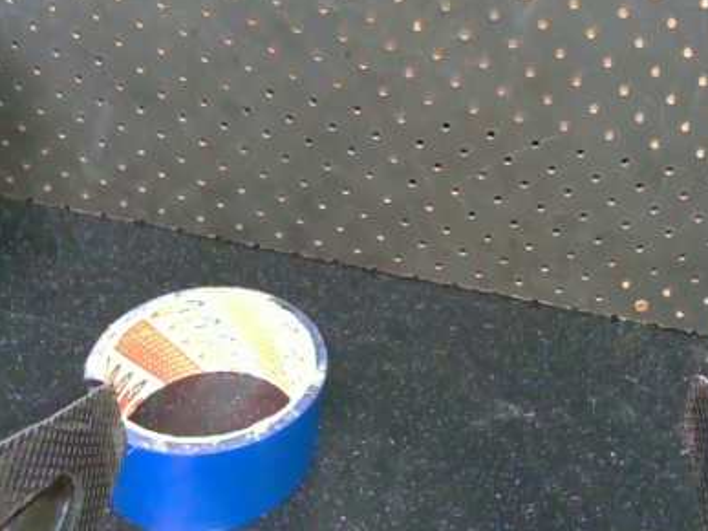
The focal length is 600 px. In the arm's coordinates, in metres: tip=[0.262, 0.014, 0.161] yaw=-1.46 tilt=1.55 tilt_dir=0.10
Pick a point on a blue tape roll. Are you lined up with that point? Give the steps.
Blue tape roll: at (196, 482)
Going straight down, the gripper lands: below the picture
Offset right in the picture ≈ -0.054 m
Offset up in the picture ≈ 0.063 m
Picture right, in the arm's axes = (cos(yaw), sin(yaw)) = (cos(-1.46), sin(-1.46)) = (0.111, -0.994)
Picture up, in the arm's axes = (-sin(yaw), cos(yaw)) = (0.994, 0.111)
Move = offset right × picture right + offset up × picture up = -0.054 × (0.111, -0.994) + 0.063 × (0.994, 0.111) = (0.057, 0.061) m
New position = tip + move = (0.262, 0.014) + (0.057, 0.061) = (0.319, 0.075) m
Distance to move = √(0.057² + 0.061²) = 0.083 m
Lined up (within 0.02 m)? 0.083 ≥ 0.02, so no
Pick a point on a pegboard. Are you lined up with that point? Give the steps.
Pegboard: at (602, 99)
Going straight down, the gripper lands: below the picture
Offset right in the picture ≈ 0.109 m
Offset up in the picture ≈ 0.240 m
Picture right, in the arm's axes = (cos(yaw), sin(yaw)) = (cos(-1.46), sin(-1.46)) = (0.111, -0.994)
Picture up, in the arm's axes = (-sin(yaw), cos(yaw)) = (0.994, 0.111)
Move = offset right × picture right + offset up × picture up = 0.109 × (0.111, -0.994) + 0.240 × (0.994, 0.111) = (0.251, -0.082) m
New position = tip + move = (0.262, 0.014) + (0.251, -0.082) = (0.513, -0.068) m
Distance to move = √(0.251² + (-0.082)²) = 0.264 m
Lined up (within 0.02 m)? 0.264 ≥ 0.02, so no
